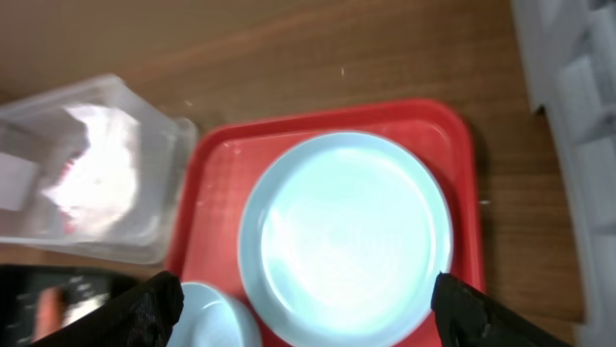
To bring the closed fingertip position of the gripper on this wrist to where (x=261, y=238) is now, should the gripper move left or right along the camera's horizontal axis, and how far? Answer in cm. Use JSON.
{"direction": "left", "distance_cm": 4.2}

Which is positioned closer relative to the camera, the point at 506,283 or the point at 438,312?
the point at 438,312

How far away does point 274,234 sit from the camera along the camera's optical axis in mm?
297

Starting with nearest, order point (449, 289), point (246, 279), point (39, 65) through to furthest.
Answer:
point (449, 289)
point (246, 279)
point (39, 65)

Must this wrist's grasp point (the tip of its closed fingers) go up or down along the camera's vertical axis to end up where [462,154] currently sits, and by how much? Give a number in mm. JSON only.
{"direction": "up", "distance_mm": 49}

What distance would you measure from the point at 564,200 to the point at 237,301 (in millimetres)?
271

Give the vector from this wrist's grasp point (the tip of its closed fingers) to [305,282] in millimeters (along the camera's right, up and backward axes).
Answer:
(1, -61, -177)

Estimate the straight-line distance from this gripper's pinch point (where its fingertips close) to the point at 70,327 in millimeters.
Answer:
57

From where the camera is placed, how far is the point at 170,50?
19.81 inches

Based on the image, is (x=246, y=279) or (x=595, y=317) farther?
(x=246, y=279)

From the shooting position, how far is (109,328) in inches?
2.44

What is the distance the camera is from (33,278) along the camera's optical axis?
0.454 meters

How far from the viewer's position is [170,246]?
0.344 metres

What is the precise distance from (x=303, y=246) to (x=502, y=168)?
6.95 inches

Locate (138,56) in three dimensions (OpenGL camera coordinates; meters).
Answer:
(-0.284, 0.198, -0.528)

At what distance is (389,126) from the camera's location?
0.294m

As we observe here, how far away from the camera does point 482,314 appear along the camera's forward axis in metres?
0.069

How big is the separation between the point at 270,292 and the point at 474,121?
0.755 ft

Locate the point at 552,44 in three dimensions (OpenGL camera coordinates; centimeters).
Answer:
(16.2, 8.4, -20.2)

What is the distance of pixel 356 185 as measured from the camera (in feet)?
0.922

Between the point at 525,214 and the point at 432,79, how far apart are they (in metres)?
0.143

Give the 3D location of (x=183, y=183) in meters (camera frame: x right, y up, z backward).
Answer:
(-0.146, -0.013, -0.376)

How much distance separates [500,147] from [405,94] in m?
0.097

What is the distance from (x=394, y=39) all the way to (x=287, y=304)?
0.283 metres

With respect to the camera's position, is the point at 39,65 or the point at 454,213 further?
the point at 39,65

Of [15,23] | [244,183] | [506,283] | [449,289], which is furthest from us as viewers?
[15,23]

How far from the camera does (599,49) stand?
0.159m
